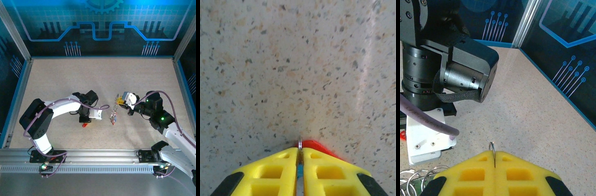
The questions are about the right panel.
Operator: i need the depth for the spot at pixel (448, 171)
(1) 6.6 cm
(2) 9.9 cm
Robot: (1)
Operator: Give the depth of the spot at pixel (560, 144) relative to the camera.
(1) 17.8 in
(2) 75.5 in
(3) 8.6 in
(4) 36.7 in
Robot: (1)
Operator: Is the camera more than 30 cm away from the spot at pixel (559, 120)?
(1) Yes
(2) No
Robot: (1)
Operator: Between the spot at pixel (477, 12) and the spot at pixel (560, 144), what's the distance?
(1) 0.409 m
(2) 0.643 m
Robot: (2)
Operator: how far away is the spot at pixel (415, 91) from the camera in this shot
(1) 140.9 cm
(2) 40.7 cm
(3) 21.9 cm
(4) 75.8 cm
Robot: (3)
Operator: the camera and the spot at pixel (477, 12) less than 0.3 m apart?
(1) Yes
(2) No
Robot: (2)
